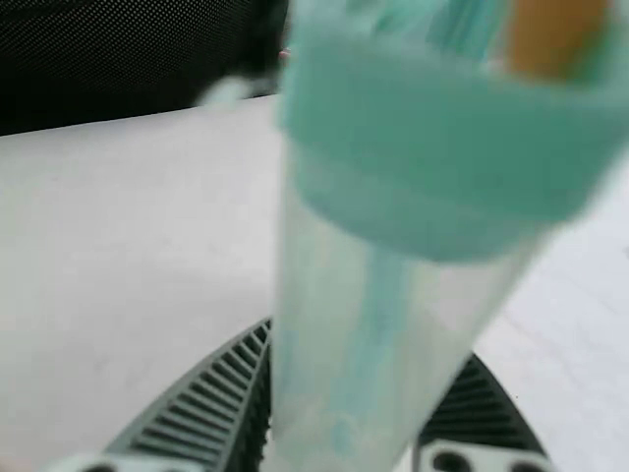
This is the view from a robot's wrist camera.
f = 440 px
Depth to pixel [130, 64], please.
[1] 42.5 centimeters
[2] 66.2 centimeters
[1]
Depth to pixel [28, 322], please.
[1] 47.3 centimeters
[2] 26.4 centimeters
[2]
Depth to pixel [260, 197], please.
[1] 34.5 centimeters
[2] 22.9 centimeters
[1]
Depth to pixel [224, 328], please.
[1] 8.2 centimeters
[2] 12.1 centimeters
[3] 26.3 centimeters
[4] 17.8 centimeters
[3]
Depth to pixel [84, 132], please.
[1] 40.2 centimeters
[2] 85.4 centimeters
[1]
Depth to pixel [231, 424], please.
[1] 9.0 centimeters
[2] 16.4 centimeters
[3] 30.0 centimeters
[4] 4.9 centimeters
[1]
